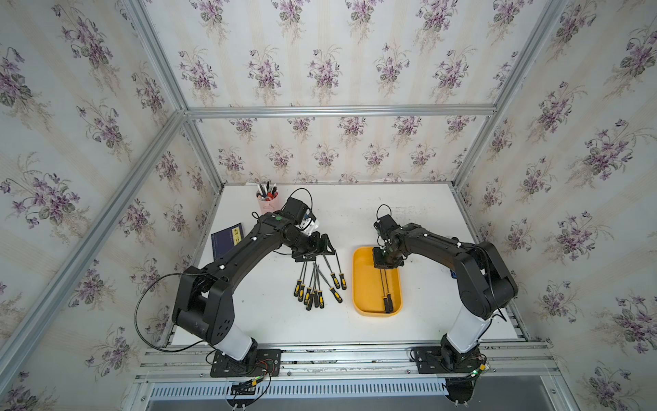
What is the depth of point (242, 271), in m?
0.500
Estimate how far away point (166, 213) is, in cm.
88.6
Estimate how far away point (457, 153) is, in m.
1.149
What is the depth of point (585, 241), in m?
0.673
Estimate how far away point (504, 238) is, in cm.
96.5
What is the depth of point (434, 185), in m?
1.248
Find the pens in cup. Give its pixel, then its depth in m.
(264, 193), 1.063 m
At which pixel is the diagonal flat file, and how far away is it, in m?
(337, 296), 0.872 m
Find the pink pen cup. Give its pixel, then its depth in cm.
(266, 207), 103.8 cm
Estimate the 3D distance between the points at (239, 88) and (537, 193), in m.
1.096
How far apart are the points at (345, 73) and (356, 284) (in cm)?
75.7
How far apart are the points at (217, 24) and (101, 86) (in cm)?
37.0
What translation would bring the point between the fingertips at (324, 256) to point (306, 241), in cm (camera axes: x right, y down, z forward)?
-5.1, -6.0, -8.7
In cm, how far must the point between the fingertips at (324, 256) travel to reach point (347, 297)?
18.0
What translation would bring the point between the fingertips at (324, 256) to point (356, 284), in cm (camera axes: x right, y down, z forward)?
11.3, 11.5, 8.4
